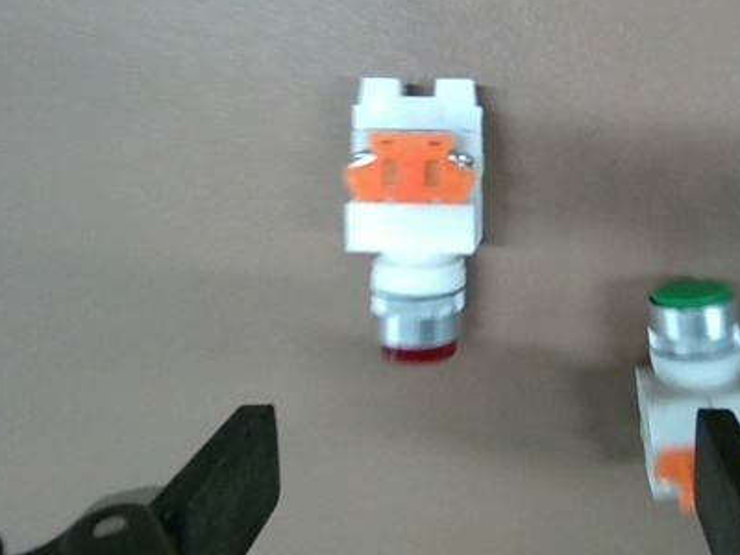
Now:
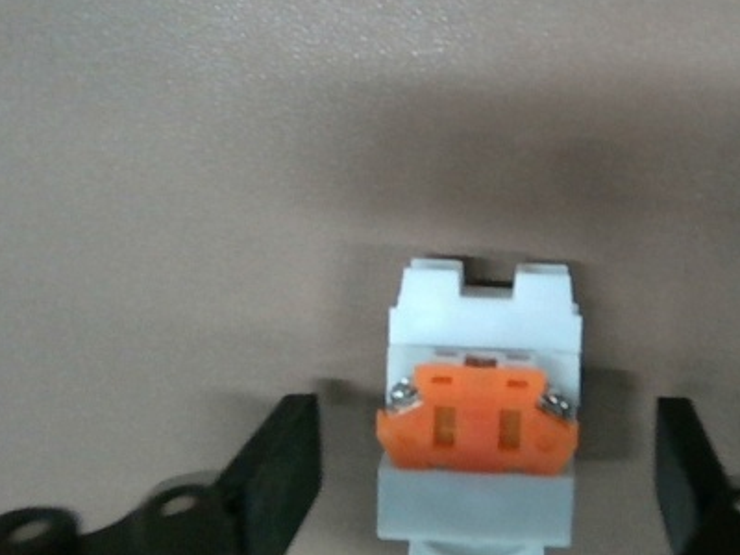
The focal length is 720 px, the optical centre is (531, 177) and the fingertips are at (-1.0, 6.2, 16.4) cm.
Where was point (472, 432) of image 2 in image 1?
[407, 177]
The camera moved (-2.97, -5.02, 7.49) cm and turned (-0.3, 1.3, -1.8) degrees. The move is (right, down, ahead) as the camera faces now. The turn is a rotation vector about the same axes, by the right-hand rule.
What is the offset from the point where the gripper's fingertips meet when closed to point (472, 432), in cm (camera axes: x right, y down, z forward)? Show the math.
Match in image 1: (407, 177)
Lens distortion: small
With the camera's turn undone = (407, 177) rotated by (0.3, -1.3, 1.8) degrees = (390, 169)
Disparity in y = 169 - 432 = -263 px
Pixels from centre = 169 - 177 = -8 px
Depth = (focal length * move down - pixels from centre * move ahead) / disparity = (720 * (-5.02) - (-8) * 7.49) / (-263) = (-3614.4 - (-59.92)) / (-263) = -3554.48 / (-263) = 13.5 cm
Right of the camera = (x - centre x) * depth / focal length = (472 - 531) * 13.5 / 720 = -1.1 cm
Down from the camera = (y - centre y) * depth / focal length = (432 - 177) * 13.5 / 720 = 4.8 cm
From the fingertips = (right, down, depth) - fingertips = (-1.1, 4.8, 13.5) - (-1.0, 6.2, 16.4) = (-0.1, -1.4, -2.9) cm
Between the fingers? maybe
